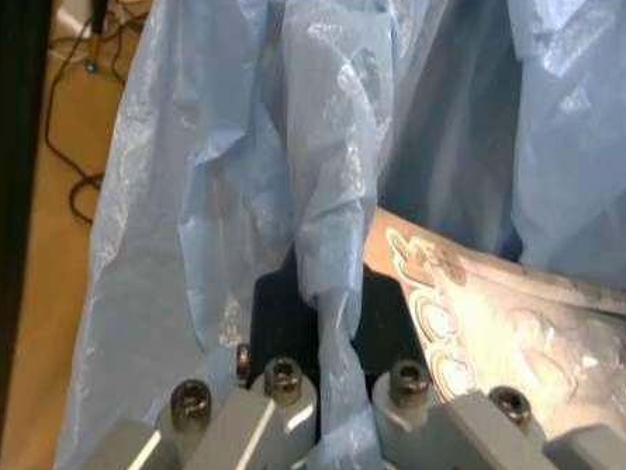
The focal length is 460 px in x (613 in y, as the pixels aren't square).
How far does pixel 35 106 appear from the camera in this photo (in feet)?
1.038

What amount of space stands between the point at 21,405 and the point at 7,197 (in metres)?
0.491

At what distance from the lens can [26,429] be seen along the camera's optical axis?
695 mm

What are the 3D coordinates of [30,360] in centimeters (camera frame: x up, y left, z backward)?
(-16.2, 48.7, -74.5)

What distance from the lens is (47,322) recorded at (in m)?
0.786

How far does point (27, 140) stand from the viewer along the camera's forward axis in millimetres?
327

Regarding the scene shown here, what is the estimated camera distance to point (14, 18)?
274mm

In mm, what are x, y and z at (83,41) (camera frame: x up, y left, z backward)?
(364, 577, -1125)

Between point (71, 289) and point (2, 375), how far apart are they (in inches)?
14.83

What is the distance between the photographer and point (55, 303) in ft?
2.650

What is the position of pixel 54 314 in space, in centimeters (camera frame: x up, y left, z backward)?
(-10.9, 47.4, -79.9)

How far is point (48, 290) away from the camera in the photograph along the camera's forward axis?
81.3cm

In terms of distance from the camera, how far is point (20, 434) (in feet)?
2.259

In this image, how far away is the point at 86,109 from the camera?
1044 millimetres

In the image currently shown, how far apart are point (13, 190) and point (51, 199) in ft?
2.078
